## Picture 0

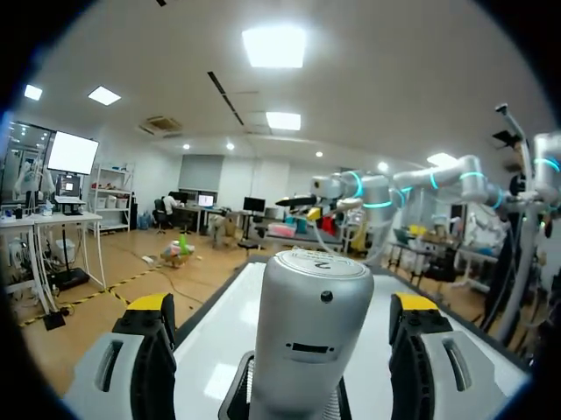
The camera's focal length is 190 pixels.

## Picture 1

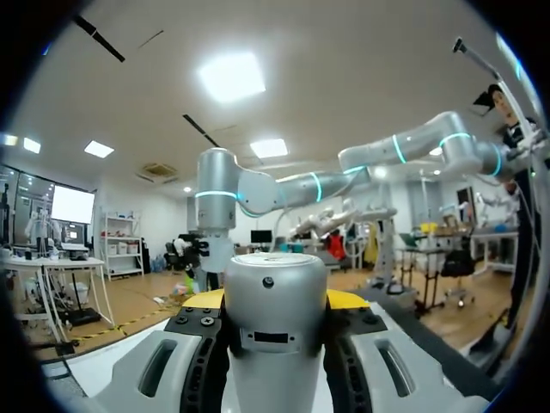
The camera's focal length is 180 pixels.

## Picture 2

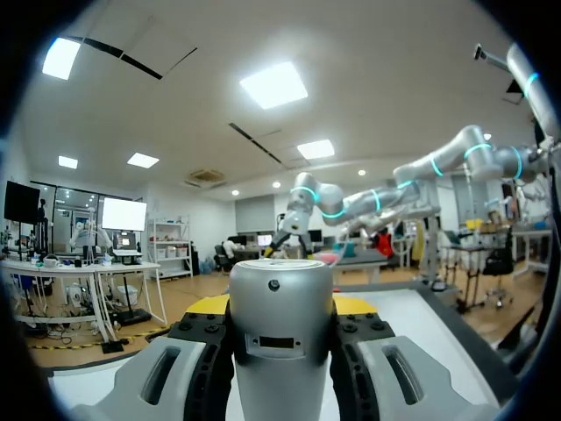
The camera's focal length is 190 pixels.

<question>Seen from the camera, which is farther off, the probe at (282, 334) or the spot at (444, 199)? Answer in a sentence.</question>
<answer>For the probe at (282, 334) versus the spot at (444, 199), the deeper object is the spot at (444, 199).</answer>
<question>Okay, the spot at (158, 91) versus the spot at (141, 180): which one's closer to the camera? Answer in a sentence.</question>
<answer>Depth-wise, of the spot at (158, 91) and the spot at (141, 180), the nearer is the spot at (158, 91).</answer>
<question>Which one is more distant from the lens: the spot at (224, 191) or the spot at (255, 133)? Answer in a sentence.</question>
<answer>Measured from the camera, the farther of the spot at (224, 191) and the spot at (255, 133) is the spot at (224, 191).</answer>
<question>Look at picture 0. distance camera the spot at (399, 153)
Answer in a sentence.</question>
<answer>The estimated depth of the spot at (399, 153) from the camera is 11.3 feet.</answer>
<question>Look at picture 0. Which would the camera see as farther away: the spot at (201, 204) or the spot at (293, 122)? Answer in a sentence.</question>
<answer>Depth comparison of the spot at (201, 204) and the spot at (293, 122): the farther is the spot at (201, 204).</answer>
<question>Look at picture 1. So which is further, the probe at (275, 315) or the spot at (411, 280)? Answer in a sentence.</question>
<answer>Ranking the probe at (275, 315) and the spot at (411, 280) by depth, the farther comes out as the spot at (411, 280).</answer>
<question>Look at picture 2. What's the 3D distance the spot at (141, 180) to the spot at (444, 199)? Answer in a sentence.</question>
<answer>The estimated distance from the spot at (444, 199) to the spot at (141, 180) is 26.3 feet.</answer>
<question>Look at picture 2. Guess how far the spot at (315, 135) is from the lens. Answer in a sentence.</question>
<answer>In camera coordinates, the spot at (315, 135) has a depth of 9.4 feet.</answer>
